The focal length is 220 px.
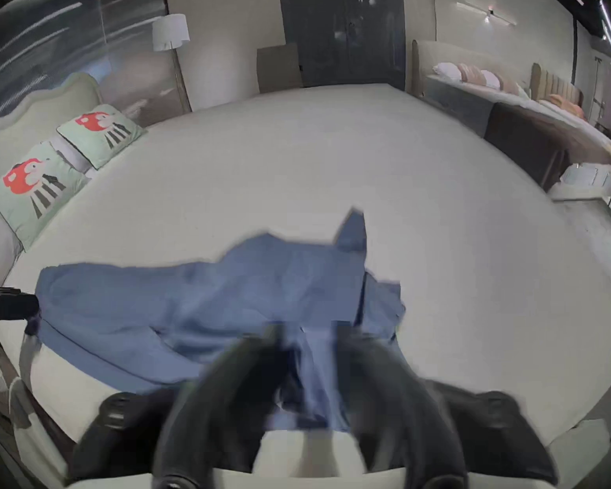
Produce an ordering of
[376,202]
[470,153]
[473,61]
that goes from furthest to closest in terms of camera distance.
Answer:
1. [473,61]
2. [470,153]
3. [376,202]

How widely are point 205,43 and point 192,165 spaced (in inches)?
103.57

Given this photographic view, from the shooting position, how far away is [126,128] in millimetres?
848

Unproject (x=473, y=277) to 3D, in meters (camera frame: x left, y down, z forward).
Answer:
(-0.180, 0.039, 0.195)

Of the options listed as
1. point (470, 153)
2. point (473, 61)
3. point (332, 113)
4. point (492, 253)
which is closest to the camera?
point (492, 253)

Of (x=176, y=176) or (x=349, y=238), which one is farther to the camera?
(x=176, y=176)

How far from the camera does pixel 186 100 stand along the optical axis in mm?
2125

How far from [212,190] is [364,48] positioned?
280.2 centimetres

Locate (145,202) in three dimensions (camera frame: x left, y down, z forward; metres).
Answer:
(0.328, -0.079, 0.378)

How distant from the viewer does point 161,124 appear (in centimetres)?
105.3

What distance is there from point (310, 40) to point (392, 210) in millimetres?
2743

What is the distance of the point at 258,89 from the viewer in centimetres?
220.4

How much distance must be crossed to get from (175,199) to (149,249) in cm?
12.3

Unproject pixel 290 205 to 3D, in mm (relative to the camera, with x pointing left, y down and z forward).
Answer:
(21, -54, 308)

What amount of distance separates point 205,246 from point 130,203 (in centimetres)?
29.8

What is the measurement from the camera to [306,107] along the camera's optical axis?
70.9 centimetres

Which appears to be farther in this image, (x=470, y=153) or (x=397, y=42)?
(x=397, y=42)

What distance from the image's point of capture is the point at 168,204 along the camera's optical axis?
35.6 centimetres

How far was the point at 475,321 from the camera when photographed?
0.163 metres

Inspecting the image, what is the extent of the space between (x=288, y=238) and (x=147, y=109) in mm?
2391

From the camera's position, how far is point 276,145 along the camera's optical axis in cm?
46.5

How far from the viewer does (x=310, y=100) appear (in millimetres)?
802

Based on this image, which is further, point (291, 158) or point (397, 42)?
point (397, 42)
